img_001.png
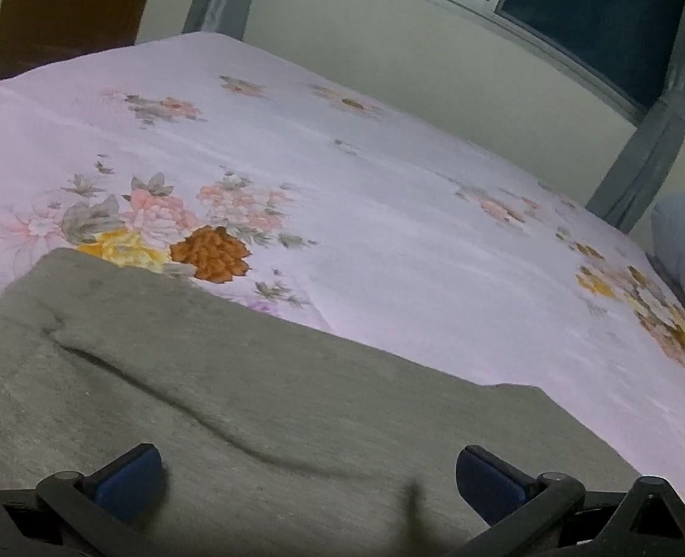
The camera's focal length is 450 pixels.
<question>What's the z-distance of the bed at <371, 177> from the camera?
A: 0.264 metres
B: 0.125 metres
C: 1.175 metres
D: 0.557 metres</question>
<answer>D</answer>
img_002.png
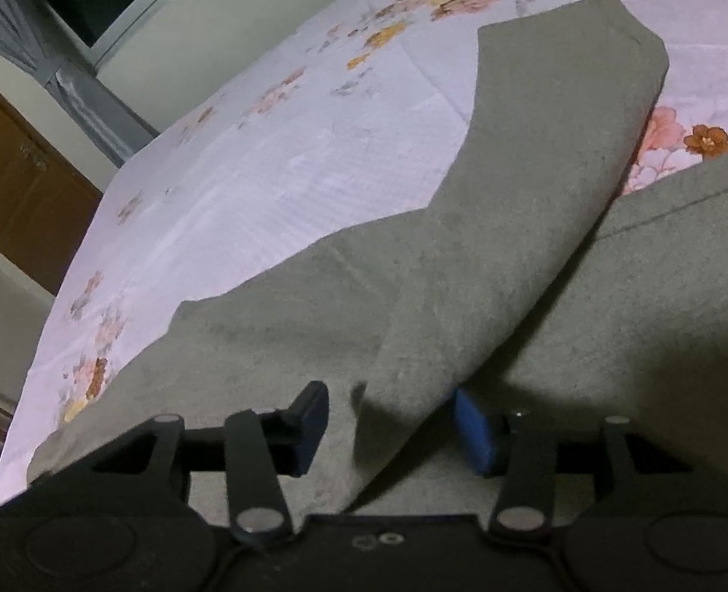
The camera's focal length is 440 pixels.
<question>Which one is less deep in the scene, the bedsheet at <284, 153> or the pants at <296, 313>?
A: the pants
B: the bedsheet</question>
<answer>A</answer>
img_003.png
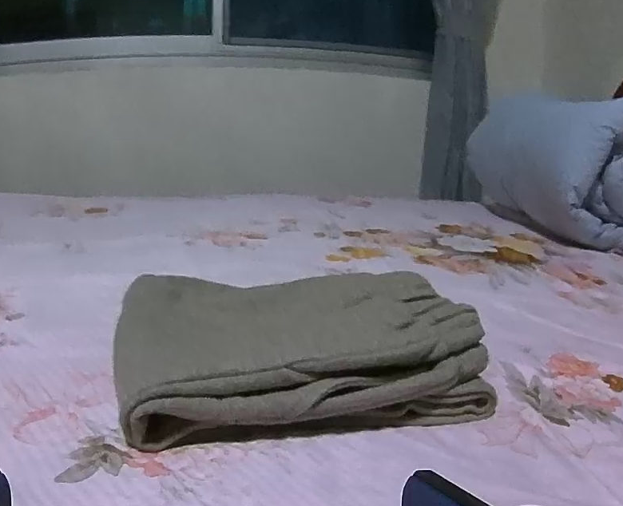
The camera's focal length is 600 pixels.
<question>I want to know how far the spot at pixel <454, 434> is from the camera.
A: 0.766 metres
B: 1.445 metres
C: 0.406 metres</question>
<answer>C</answer>
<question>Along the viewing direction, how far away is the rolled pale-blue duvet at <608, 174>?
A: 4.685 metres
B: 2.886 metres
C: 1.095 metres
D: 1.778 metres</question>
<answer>C</answer>
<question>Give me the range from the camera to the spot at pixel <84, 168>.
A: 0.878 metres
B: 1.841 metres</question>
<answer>B</answer>
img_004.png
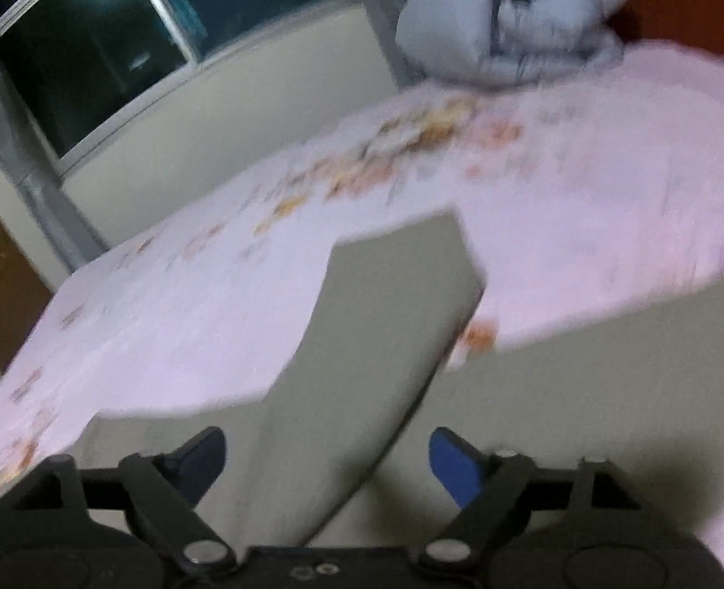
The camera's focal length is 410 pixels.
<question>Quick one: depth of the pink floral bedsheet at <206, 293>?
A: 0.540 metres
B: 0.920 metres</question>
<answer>A</answer>
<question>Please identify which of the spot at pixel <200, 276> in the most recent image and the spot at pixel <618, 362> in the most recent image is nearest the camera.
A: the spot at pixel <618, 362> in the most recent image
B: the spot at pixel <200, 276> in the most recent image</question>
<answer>A</answer>
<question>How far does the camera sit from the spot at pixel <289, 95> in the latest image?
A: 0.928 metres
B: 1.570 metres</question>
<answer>B</answer>
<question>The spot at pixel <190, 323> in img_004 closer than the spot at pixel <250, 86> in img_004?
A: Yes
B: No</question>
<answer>A</answer>
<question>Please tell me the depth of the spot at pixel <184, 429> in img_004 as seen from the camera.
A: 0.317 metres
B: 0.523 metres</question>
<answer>A</answer>
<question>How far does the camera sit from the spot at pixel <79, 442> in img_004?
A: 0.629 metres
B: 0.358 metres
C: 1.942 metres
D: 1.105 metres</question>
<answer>B</answer>
